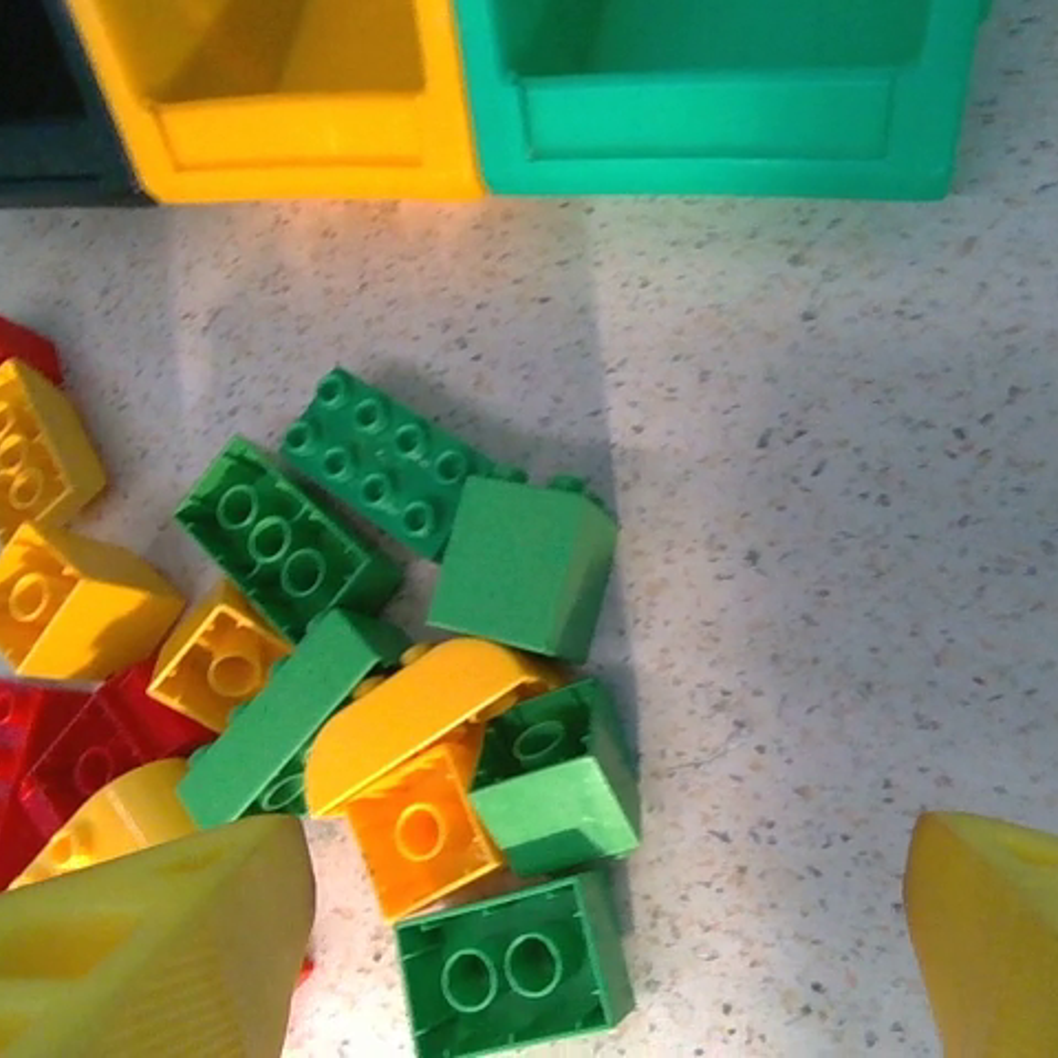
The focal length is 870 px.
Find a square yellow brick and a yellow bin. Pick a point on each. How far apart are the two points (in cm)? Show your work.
Square yellow brick: pixel (73, 607), depth: about 23.1 cm
Yellow bin: pixel (241, 100), depth: about 25.0 cm
Difference across the image: about 15.2 cm
Depth difference = 25.0 - 23.1 = 1.9 cm
Total distance = sqrt(difference across the image^2 + depth difference^2) = sqrt(15.2^2 + 1.9^2) = 15.3 cm
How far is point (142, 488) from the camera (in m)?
0.288
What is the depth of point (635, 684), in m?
0.221
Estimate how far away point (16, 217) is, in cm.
34.4
